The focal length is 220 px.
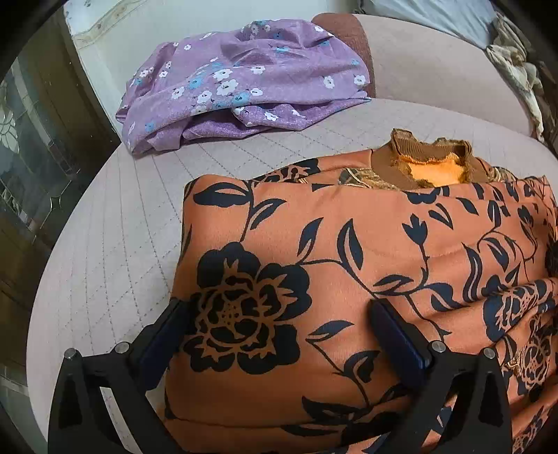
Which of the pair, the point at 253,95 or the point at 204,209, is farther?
the point at 253,95

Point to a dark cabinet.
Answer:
[35,157]

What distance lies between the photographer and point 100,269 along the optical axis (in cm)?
16.9

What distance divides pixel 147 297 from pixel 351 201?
6.58 inches

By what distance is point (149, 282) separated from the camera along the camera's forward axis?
0.150 m

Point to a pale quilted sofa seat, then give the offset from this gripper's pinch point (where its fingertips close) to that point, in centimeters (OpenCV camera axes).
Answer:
[115, 244], offset (-18.0, -2.9, 5.5)

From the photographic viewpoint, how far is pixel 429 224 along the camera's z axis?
0.114 m

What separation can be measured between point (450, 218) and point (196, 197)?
174 mm

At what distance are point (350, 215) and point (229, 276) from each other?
0.081 metres

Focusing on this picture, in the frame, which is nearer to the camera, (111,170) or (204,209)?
(204,209)

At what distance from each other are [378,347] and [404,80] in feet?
1.593

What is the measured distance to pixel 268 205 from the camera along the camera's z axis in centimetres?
13.1

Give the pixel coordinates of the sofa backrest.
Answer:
(436,66)

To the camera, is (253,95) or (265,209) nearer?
(265,209)

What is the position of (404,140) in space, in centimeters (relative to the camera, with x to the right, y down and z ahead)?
(12.5, -9.8, 16.8)

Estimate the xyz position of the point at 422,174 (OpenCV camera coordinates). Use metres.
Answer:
(0.136, -0.062, 0.161)

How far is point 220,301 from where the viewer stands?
4.18 inches

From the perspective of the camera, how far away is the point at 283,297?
106 mm

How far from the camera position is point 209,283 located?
4.32 inches

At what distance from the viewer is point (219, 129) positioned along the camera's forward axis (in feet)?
0.814
